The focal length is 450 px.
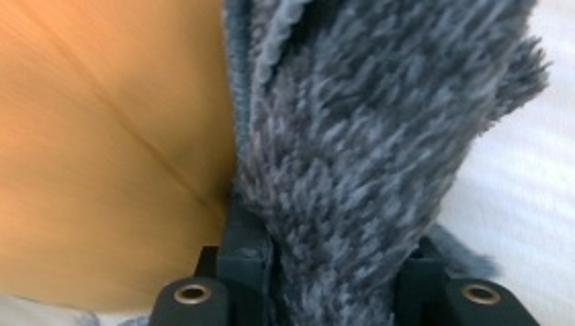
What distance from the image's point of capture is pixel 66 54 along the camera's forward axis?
8.7 cm

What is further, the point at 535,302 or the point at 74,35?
the point at 535,302

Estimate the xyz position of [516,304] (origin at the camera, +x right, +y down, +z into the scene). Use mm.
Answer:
(35, 22, 69)

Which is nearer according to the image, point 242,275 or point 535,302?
point 242,275

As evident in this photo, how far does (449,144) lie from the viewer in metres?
0.07

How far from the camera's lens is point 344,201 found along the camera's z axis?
7.2 cm

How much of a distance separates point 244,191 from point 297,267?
0.02 m

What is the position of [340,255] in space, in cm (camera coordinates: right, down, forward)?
(0.9, 1.5, 7.3)

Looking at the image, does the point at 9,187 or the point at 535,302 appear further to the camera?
the point at 535,302

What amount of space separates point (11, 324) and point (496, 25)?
0.16m

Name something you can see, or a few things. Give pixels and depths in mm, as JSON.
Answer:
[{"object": "grey cloth", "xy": [371, 154], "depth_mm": 70}, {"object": "orange toy", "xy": [23, 103], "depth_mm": 87}]

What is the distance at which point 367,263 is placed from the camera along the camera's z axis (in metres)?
0.07

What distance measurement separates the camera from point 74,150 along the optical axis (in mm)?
95

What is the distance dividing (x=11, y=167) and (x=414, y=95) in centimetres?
8.1

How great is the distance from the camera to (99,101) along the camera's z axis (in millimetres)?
92

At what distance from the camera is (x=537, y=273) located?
14.0 cm

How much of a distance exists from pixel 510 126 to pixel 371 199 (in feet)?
0.36

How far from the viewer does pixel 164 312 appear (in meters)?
0.07
